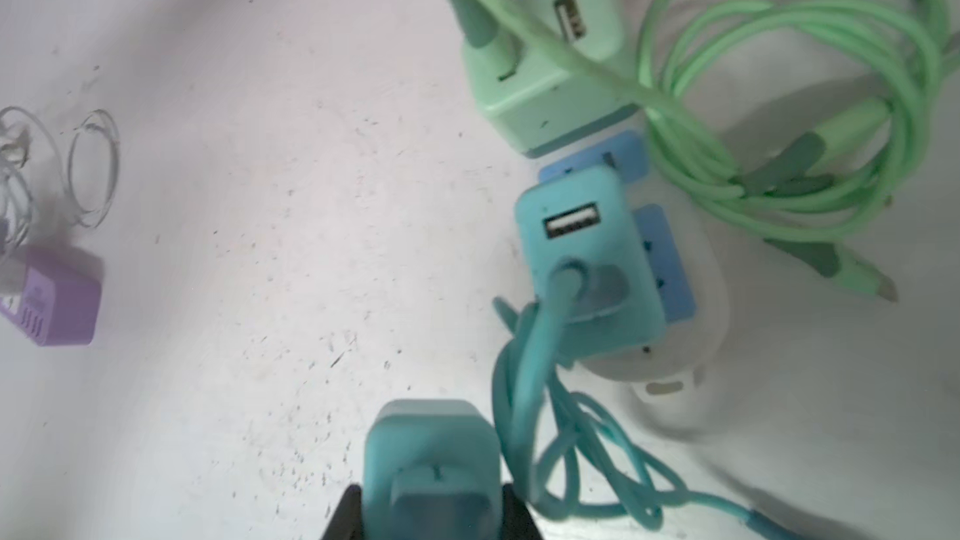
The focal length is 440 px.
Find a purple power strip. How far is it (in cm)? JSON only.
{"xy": [60, 302], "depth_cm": 33.7}
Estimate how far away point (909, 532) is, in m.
0.123
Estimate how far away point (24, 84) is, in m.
0.481
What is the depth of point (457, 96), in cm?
20.7
